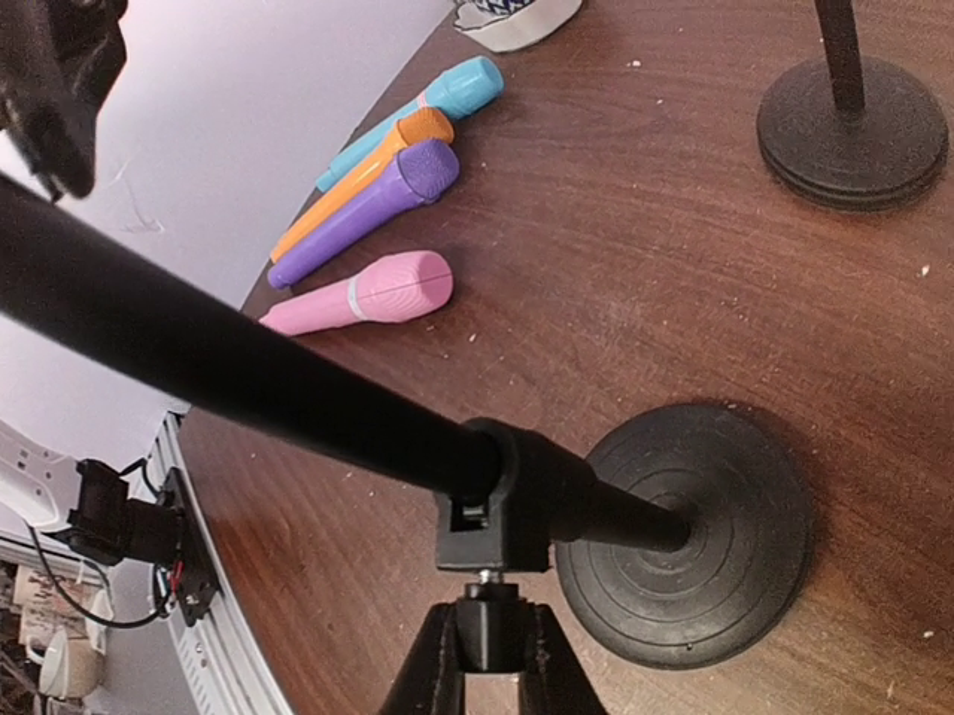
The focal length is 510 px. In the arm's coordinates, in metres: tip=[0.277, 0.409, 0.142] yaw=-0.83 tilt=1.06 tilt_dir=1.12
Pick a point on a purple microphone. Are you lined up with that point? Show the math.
Purple microphone: at (422, 172)
Spot straight below the gripper: (492, 624)
Error right in the picture: about -0.111 m
Error up in the picture: about 0.301 m
Picture right, in the arm's axes = (cos(yaw), sin(yaw)) = (cos(-0.83), sin(-0.83)) = (0.675, -0.738)
Picture up, in the arm's axes = (-sin(yaw), cos(yaw)) = (0.738, 0.675)
Move = error right * picture right + error up * picture up = -0.111 * (0.675, -0.738) + 0.301 * (0.738, 0.675) = (0.147, 0.285) m
New position = tip + move = (0.277, 0.409) + (0.147, 0.285) = (0.424, 0.694) m
Distance to move = sqrt(0.147^2 + 0.285^2) = 0.321 m
Lined up (within 0.02 m)? 0.321 >= 0.02, so no
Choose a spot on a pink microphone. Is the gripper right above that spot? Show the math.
Pink microphone: at (403, 286)
Spot straight below the gripper: (492, 624)
Error right in the picture: about -0.116 m
Error up in the picture: about 0.192 m
Picture right, in the arm's axes = (cos(yaw), sin(yaw)) = (cos(-0.83), sin(-0.83)) = (0.675, -0.738)
Picture up, in the arm's axes = (-sin(yaw), cos(yaw)) = (0.738, 0.675)
Move = error right * picture right + error up * picture up = -0.116 * (0.675, -0.738) + 0.192 * (0.738, 0.675) = (0.063, 0.215) m
New position = tip + move = (0.277, 0.409) + (0.063, 0.215) = (0.340, 0.624) m
Distance to move = sqrt(0.063^2 + 0.215^2) = 0.224 m
Lined up (within 0.02 m)? 0.224 >= 0.02, so no
